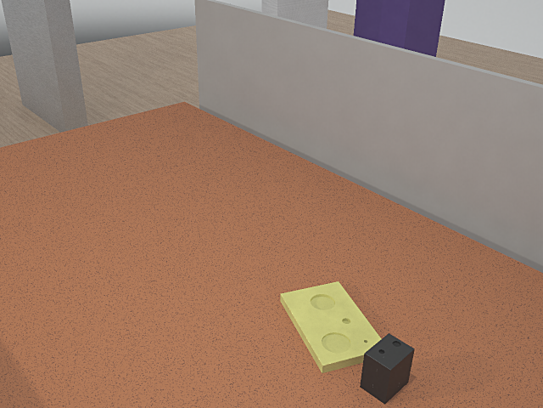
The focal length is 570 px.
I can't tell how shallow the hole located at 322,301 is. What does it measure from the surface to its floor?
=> 0.6cm.
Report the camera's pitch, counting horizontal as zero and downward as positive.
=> 30°.
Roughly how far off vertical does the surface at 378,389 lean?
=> 0°.
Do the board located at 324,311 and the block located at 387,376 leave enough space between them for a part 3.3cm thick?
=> No.
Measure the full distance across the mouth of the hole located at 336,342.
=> 4.8cm.
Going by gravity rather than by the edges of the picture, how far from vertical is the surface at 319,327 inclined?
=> 90°.
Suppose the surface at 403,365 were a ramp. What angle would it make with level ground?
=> 89°.
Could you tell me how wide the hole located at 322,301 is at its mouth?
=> 4.5cm.
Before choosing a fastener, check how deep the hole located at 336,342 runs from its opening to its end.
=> 0.4cm.
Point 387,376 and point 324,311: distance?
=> 20.2cm.
